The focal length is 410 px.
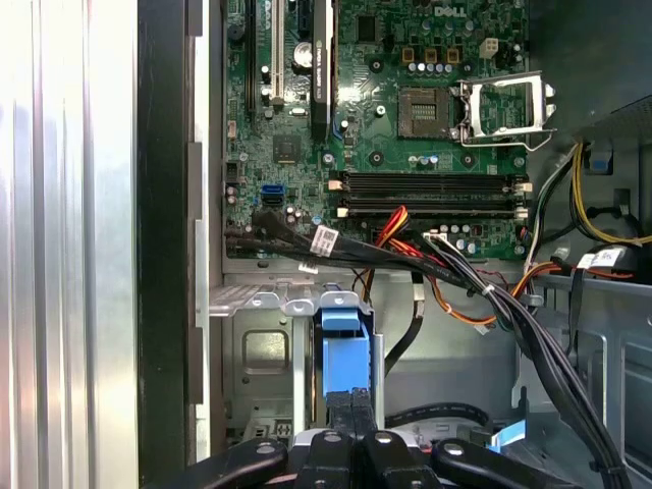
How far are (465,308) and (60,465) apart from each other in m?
0.359

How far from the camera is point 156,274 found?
6.27 inches

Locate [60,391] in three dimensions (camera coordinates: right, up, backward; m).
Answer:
(-0.215, -0.117, -0.327)

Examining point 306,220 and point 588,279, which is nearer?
point 588,279

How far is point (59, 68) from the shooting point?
32.3 centimetres

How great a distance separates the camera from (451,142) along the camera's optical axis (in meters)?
0.326

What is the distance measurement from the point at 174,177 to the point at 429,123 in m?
0.229

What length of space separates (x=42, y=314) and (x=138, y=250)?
233 millimetres

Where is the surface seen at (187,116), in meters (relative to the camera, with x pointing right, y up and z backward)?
(-0.055, 0.054, -0.164)

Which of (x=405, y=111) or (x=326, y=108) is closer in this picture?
(x=326, y=108)

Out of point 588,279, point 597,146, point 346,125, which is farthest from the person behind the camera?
point 597,146

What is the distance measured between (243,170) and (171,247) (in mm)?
168

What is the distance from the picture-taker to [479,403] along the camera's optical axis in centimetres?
34.6

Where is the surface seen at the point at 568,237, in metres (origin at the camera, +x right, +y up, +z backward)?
(0.208, 0.009, -0.341)

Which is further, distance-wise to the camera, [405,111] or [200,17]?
[405,111]

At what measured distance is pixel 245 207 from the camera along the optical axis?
31.6cm

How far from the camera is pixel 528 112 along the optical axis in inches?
12.43

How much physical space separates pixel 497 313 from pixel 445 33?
22.7 centimetres

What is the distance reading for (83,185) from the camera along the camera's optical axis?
32.5cm

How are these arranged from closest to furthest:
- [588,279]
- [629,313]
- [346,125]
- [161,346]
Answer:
[161,346] → [629,313] → [588,279] → [346,125]

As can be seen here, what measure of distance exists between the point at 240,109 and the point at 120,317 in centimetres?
19.4

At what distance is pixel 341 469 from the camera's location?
0.094 meters

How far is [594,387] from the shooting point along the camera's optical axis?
1.009 ft
